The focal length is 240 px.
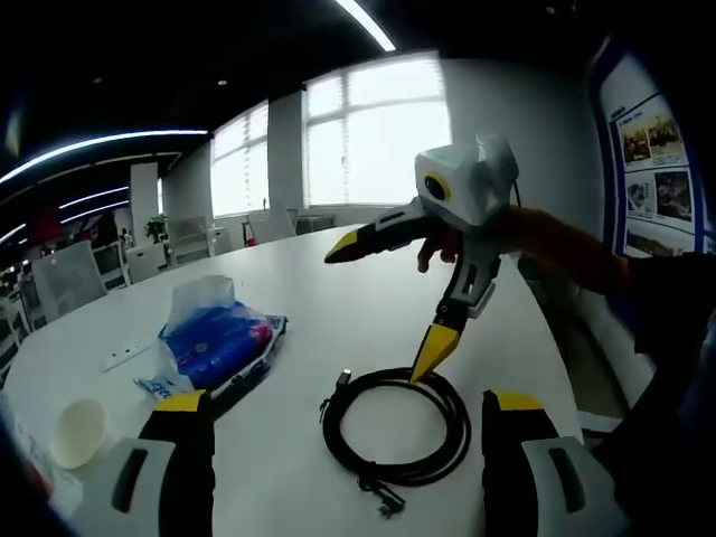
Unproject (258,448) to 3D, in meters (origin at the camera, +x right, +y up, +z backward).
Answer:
(-0.080, -0.138, -0.152)

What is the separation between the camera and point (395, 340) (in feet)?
1.038

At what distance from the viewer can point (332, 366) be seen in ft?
0.873

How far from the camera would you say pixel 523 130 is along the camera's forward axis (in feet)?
4.301

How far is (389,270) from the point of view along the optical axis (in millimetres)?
634

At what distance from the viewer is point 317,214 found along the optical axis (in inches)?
106.96

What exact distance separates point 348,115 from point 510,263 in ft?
7.881

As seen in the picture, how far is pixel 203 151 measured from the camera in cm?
355.4

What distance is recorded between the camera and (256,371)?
233 mm

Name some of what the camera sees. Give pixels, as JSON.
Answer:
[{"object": "coiled black cable", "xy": [395, 429]}]

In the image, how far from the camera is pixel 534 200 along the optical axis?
147.6 centimetres

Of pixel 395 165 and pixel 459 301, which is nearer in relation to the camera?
pixel 459 301

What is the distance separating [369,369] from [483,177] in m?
0.226

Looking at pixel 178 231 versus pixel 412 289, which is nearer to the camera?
pixel 412 289

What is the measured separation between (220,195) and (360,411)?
4620mm

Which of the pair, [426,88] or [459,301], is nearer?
[459,301]

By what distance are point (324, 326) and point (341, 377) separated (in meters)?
0.143

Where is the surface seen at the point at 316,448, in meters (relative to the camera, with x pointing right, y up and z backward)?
(-0.032, -0.135, -0.160)
